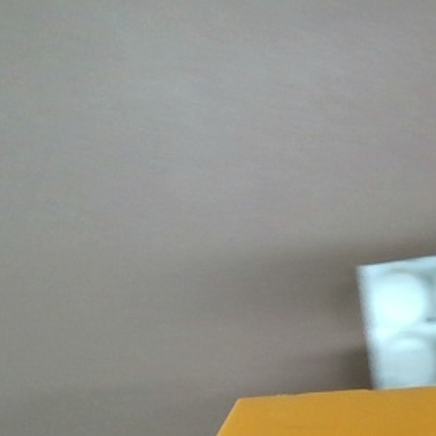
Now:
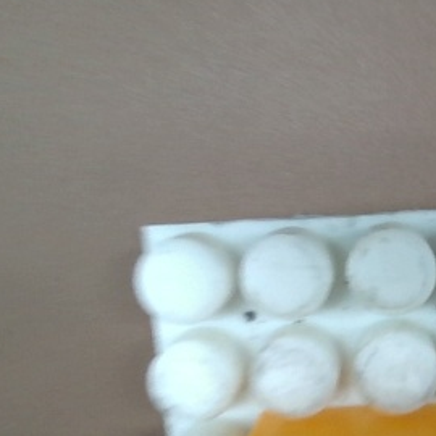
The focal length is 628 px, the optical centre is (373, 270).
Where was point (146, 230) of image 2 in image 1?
[361, 268]
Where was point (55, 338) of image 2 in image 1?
[299, 348]
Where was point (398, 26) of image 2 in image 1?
out of view
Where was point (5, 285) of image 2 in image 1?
[264, 315]
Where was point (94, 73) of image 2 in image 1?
[324, 168]
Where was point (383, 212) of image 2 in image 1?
out of view
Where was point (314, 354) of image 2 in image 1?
out of view
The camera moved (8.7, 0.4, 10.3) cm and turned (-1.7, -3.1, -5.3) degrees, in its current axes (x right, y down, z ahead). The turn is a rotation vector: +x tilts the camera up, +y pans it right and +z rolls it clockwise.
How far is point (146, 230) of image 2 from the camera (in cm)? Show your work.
In image 1: (361, 268)
Lens distortion: small
Corrected for the turn = (361, 268) rotated by (1.7, 3.1, 5.3) degrees = (396, 250)
Parallax in x = 396 - 146 = 250 px
Pixels from centre = 396 - 373 = 23 px
Depth = (focal length * move right - pixels from centre * move ahead) / parallax = (628 * 8.7 - 23 * 10.3) / 250 = (5463.6 - 236.9) / 250 = 5226.7 / 250 = 20.9 cm
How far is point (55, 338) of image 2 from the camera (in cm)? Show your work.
In image 1: (299, 348)
Lens distortion: small
Corrected for the turn = (299, 348) rotated by (1.7, 3.1, 5.3) degrees = (327, 323)
Parallax in x = 327 - 55 = 272 px
Pixels from centre = 327 - 373 = -46 px
Depth = (focal length * move right - pixels from centre * move ahead) / parallax = (628 * 8.7 - (-46) * 10.3) / 272 = (5463.6 - (-473.8)) / 272 = 5937.4 / 272 = 21.8 cm
